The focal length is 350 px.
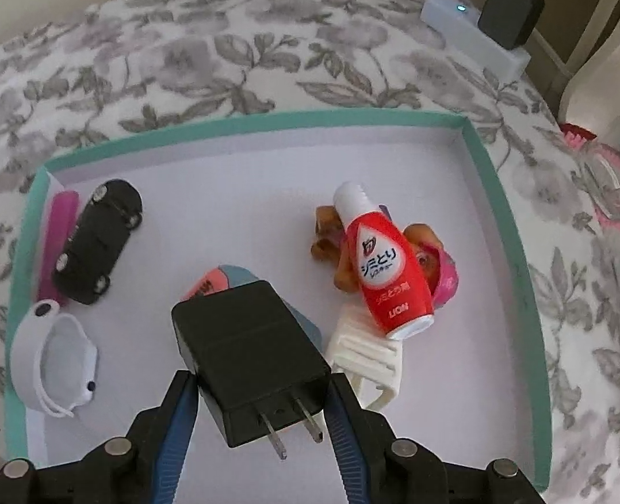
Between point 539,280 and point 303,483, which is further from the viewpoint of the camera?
point 539,280

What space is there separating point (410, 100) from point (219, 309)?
22.7 centimetres

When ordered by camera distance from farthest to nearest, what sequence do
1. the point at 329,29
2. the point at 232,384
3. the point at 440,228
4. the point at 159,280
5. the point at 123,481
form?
the point at 329,29
the point at 440,228
the point at 159,280
the point at 232,384
the point at 123,481

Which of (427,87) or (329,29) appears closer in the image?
(427,87)

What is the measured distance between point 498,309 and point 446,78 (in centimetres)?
20.3

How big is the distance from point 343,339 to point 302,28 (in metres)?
0.288

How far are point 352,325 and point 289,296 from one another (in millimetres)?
55

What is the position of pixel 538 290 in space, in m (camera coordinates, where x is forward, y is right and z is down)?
(0.203, 0.156, 0.021)

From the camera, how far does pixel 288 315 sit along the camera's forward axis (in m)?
0.123

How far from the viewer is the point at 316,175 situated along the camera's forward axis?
220 millimetres

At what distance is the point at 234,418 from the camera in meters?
0.095

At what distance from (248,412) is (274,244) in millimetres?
116

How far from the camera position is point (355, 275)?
160 mm

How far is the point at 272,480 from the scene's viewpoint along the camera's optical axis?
15.2 cm

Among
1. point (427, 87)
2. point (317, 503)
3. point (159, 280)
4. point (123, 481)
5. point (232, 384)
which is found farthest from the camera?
point (427, 87)

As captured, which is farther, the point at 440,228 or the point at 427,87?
the point at 427,87

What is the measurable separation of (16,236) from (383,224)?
253 mm

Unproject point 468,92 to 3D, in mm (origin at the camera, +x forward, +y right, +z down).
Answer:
(269, 143, -141)

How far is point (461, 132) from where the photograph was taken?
223 mm

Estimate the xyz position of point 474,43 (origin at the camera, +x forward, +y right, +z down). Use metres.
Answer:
(0.281, 0.171, -0.208)

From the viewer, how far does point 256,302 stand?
12.6cm

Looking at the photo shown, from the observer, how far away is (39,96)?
0.255 meters

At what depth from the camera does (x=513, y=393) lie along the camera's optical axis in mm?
174
